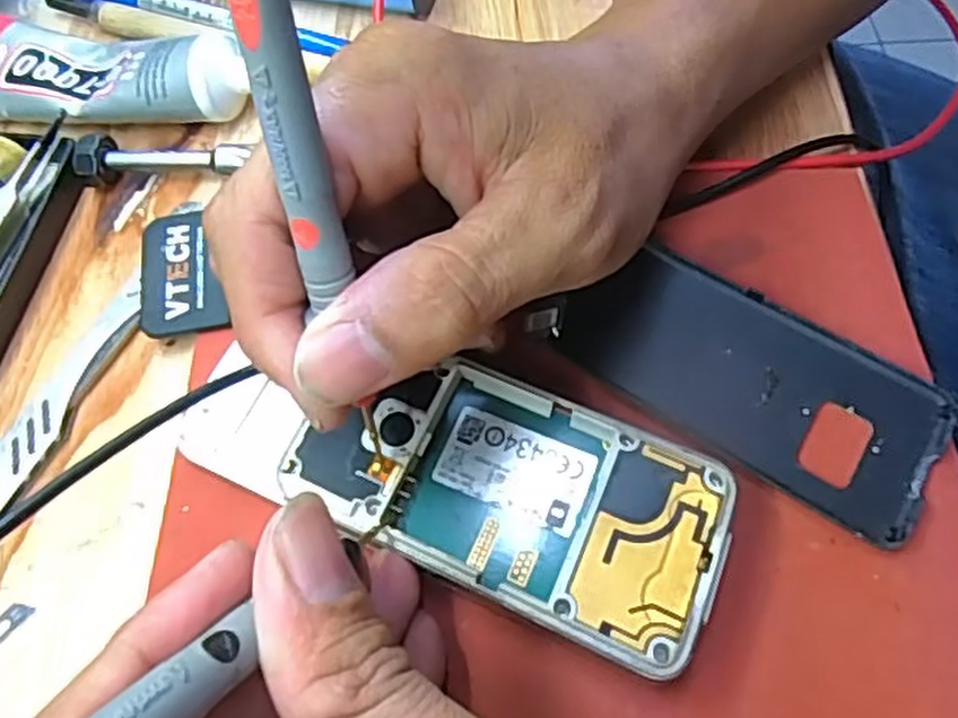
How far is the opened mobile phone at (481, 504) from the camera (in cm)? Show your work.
Edges: (305, 425), (708, 617)
True size across the line of sight ≈ 10.2 cm
Size in pixels = √((708 − 305)² + (617 − 425)²) = 446 px
Focal length ≈ 810 px
Depth = focal length × true size / size in pixels = 810 × 10.2 / 446 = 18.5 cm
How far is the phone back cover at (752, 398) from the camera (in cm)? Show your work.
Edges: (553, 301), (921, 505)
True size across the line of sight ≈ 10.9 cm
Size in pixels = √((921 − 553)² + (505 − 301)²) = 421 px
Depth = focal length × true size / size in pixels = 810 × 10.9 / 421 = 21.0 cm
